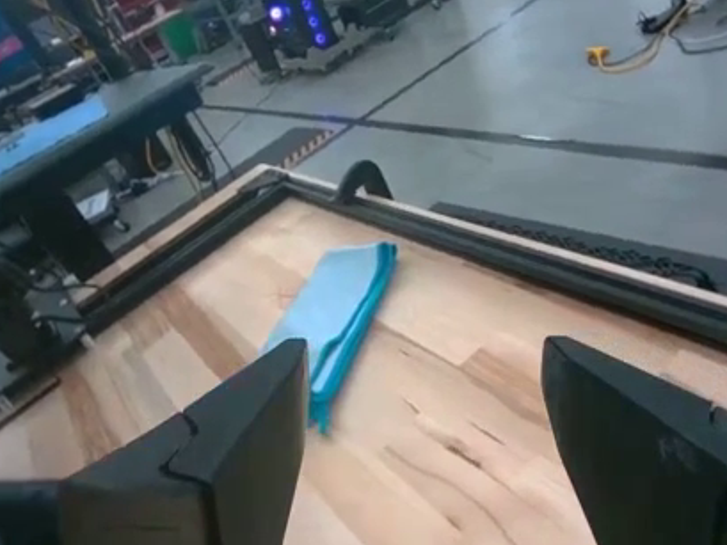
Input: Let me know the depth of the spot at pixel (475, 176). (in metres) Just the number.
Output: 2.48
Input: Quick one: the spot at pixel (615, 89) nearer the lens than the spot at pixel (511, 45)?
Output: Yep
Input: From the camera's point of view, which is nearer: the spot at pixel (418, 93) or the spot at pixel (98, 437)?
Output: spot at pixel (98, 437)
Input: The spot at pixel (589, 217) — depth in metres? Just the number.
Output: 1.96
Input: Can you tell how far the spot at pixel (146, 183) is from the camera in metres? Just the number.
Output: 3.92
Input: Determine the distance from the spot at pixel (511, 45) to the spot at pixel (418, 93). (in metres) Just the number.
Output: 0.66
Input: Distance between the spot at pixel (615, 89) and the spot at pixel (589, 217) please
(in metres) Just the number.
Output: 1.00
